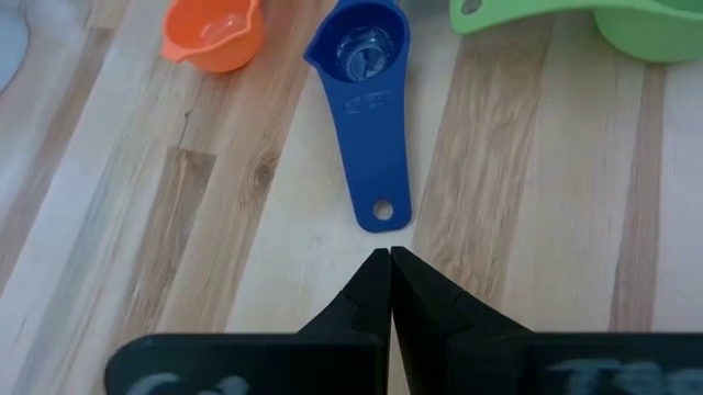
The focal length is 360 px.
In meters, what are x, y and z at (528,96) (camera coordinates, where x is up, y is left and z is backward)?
(0.054, -0.090, -0.182)

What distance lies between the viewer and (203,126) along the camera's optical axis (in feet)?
0.766

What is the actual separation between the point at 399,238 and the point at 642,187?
0.369 ft

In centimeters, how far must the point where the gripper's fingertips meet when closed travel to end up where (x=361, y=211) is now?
7.5

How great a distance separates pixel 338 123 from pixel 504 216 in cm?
9.5

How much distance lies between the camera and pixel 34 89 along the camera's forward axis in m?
0.290

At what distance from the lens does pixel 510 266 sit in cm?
16.5

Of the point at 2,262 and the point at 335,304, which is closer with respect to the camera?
the point at 335,304

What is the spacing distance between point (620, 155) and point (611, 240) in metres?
0.041

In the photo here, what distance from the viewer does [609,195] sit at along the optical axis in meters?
0.161

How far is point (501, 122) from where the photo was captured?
0.183 meters

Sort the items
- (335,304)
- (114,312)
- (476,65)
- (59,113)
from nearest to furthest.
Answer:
(335,304) < (476,65) < (114,312) < (59,113)

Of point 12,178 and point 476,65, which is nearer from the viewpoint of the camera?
point 476,65

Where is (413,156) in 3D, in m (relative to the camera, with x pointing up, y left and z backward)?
(0.024, -0.031, -0.191)

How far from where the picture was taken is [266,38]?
9.35 inches

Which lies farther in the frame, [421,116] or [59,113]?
[59,113]

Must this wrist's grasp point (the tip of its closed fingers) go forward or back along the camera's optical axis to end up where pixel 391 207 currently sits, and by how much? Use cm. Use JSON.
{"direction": "forward", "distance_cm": 7.5}

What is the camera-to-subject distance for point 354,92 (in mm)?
185

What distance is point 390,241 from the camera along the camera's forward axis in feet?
0.600

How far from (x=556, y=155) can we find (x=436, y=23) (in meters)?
0.102

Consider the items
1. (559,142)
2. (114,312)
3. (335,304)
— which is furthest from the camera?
(114,312)

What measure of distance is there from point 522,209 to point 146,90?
26.1 centimetres

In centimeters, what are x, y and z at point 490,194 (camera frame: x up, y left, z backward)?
(0.3, -6.7, -17.5)

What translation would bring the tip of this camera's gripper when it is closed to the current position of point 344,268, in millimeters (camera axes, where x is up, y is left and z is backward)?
(-16, 16, -76)

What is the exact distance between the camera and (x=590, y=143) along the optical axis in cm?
16.9

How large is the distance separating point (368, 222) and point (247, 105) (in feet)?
0.375

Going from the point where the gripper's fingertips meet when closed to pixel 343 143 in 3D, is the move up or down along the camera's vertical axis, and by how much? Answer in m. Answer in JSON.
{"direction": "up", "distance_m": 0.049}
